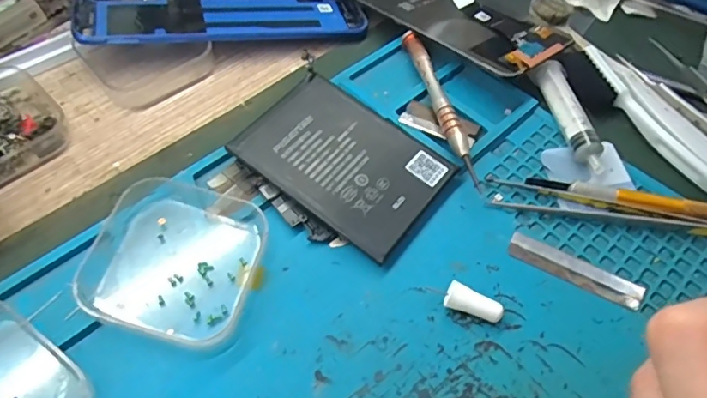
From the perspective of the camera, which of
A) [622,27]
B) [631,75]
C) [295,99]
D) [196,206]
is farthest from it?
[622,27]

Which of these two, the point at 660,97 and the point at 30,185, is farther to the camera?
the point at 660,97

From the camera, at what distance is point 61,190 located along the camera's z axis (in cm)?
24.3

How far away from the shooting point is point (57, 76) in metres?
0.286

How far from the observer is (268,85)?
288 mm

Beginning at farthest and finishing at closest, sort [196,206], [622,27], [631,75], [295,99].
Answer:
[622,27]
[631,75]
[295,99]
[196,206]

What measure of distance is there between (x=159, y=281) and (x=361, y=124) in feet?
0.380

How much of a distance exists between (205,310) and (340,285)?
5.5 centimetres

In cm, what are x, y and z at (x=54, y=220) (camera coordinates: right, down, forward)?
(-13.5, 1.0, 23.2)

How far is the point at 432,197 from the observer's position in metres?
0.237

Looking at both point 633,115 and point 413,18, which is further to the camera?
point 413,18

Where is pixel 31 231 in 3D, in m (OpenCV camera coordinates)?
(-0.144, 0.014, 0.229)

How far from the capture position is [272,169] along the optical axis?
232mm

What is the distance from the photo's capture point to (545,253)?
22.7cm

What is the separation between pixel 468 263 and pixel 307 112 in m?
0.104

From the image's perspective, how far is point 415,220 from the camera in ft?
0.758

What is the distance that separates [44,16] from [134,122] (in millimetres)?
98

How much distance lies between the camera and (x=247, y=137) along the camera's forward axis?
0.784 feet

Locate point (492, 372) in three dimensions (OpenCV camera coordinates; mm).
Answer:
(54, 67, 197)

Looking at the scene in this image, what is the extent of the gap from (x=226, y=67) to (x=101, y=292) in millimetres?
148

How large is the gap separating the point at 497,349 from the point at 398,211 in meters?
0.070

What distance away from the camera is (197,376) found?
0.630 feet
